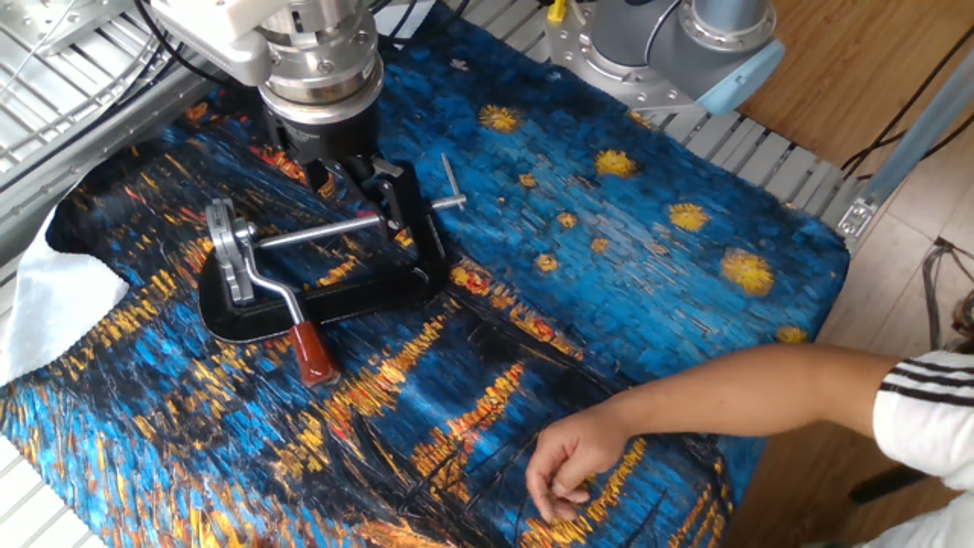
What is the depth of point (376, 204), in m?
0.58
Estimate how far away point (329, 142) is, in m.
0.51
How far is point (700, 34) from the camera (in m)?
0.83
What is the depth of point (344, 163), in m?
0.56
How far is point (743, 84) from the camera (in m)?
0.86
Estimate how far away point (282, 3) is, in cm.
40.7
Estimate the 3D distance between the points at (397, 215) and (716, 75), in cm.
49.9
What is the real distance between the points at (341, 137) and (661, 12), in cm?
55.4
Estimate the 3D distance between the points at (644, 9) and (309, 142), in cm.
56.7
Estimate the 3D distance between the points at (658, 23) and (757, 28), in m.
0.13
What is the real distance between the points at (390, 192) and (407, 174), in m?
0.02
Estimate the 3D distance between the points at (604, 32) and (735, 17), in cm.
21.7
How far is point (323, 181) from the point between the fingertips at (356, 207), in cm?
4.4
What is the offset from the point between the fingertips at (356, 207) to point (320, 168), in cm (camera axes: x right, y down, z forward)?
-3.3, -3.6, -0.4
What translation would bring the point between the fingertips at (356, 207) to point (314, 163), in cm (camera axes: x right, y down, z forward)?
-3.5, -3.8, -1.5
